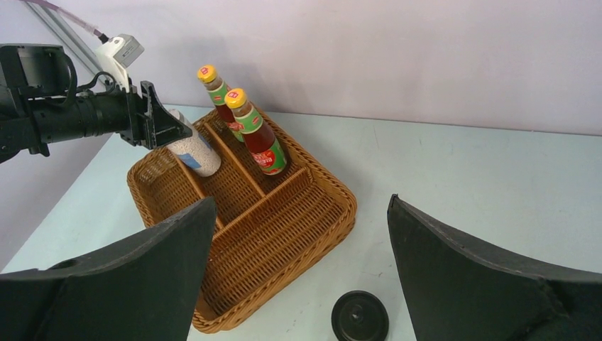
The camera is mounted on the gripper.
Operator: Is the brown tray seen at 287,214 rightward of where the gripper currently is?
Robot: No.
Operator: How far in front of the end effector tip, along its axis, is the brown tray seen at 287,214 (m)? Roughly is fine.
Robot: 0.20
